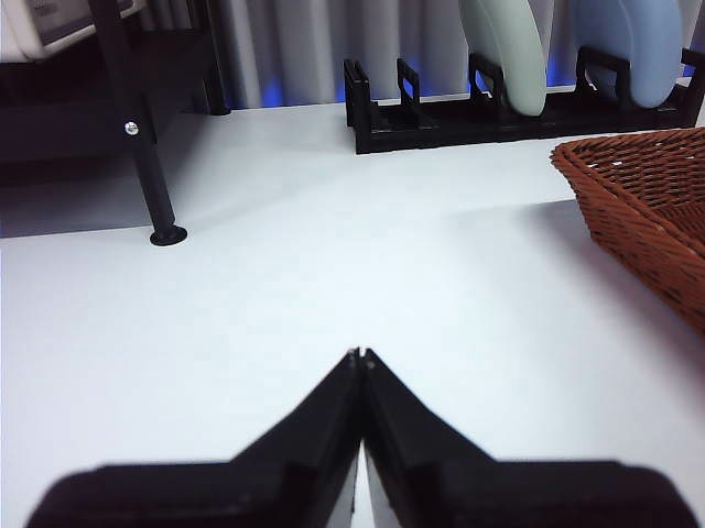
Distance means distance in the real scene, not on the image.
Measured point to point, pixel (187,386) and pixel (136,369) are 3.5 cm apart.
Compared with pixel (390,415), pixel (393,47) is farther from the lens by 63.1 cm.
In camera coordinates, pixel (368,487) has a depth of 21.4 cm.
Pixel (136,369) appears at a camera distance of 27.9 cm.
